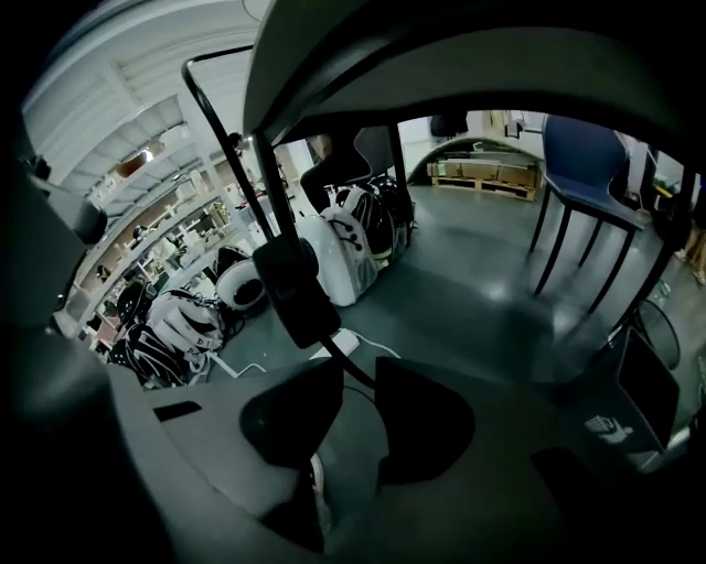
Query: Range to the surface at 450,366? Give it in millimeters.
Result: 456 mm
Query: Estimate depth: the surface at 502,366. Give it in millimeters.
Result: 393 mm
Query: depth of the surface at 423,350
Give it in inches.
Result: 20.6 in
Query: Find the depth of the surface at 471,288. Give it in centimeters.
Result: 64.9 cm
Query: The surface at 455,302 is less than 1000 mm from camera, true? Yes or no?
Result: yes
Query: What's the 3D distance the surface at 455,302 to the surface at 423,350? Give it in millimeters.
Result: 251 mm
